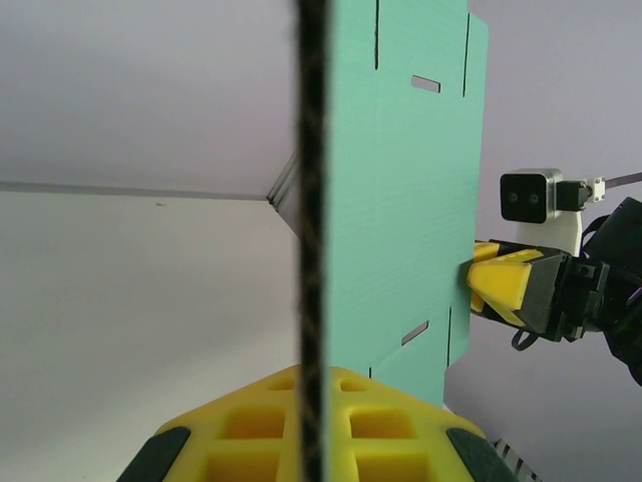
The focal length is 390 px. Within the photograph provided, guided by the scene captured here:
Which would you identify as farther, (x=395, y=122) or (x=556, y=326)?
(x=556, y=326)

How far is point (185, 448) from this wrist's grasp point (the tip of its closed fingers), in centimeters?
4.1

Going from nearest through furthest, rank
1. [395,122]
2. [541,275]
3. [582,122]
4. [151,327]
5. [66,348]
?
[395,122], [541,275], [66,348], [151,327], [582,122]

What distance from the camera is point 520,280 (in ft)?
0.849

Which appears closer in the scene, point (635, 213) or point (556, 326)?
point (556, 326)

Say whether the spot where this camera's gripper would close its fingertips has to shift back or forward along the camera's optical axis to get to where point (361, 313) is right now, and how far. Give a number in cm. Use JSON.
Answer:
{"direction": "forward", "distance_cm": 9.3}

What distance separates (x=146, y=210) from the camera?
68.3 cm

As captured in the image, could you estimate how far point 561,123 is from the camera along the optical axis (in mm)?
636

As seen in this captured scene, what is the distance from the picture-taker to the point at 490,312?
30.9 cm

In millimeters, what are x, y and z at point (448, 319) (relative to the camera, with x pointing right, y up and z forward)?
(92, -55, 273)

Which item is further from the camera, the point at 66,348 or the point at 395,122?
the point at 66,348

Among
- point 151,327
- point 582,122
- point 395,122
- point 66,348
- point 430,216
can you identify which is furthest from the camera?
point 582,122

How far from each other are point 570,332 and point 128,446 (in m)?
0.408

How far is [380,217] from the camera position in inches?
7.42

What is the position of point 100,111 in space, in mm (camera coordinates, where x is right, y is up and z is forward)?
(-327, 194, 588)

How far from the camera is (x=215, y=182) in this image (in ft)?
2.837

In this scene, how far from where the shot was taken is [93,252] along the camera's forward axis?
548mm

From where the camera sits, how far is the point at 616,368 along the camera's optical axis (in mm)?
624

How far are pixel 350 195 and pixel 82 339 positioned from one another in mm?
414

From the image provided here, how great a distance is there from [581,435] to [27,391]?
80.2cm

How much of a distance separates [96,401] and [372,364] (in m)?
0.339

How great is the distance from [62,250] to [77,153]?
18.0cm

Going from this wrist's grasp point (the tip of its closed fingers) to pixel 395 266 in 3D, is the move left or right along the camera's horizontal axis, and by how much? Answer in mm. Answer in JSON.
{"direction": "right", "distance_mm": 39}

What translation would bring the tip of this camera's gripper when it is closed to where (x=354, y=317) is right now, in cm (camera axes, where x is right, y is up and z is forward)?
(1.5, -0.1, 8.9)

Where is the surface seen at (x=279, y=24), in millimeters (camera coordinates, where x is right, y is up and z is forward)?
(-66, 372, 672)

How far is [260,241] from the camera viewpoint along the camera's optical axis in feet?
2.649

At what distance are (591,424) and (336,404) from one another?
0.787 m
